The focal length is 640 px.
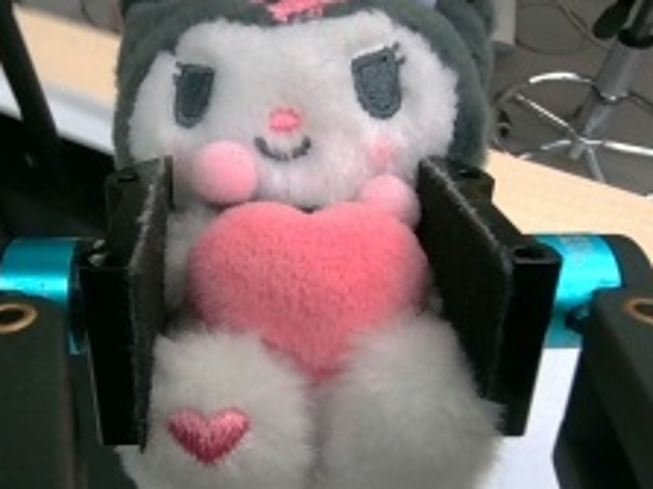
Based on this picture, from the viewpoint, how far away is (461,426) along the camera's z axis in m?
0.085

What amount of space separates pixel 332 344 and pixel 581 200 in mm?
287

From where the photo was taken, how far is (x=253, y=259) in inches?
3.65

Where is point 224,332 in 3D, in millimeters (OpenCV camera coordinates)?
(-15, 13, 91)

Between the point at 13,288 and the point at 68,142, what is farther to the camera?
the point at 68,142

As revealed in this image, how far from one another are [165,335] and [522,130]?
4.231 feet

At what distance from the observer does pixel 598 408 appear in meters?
0.080

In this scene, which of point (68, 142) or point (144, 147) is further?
point (68, 142)

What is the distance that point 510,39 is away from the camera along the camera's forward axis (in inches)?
56.07

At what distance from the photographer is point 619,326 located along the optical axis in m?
0.076

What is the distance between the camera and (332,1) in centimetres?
12.8

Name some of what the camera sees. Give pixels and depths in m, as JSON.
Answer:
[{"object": "small plush toy", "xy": [297, 259], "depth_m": 0.092}]

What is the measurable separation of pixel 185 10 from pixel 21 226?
7.37 inches

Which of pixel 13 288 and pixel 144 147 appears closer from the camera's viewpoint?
pixel 13 288

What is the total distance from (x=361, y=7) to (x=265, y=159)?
3.7cm

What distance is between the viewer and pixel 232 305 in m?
0.092

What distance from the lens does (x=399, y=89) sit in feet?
0.398

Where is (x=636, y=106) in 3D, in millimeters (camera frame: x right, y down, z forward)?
(605, -272, 1343)
